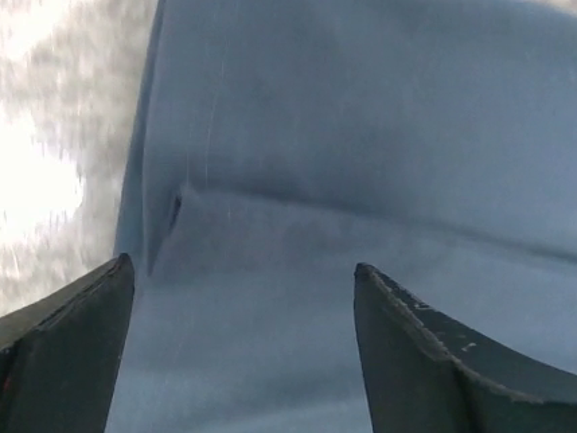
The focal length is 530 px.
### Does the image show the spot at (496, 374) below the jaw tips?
Yes.

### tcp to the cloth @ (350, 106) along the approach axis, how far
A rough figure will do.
About 6 cm along the axis.

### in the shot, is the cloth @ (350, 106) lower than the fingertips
No.

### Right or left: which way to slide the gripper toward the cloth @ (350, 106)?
From what I can see, right.

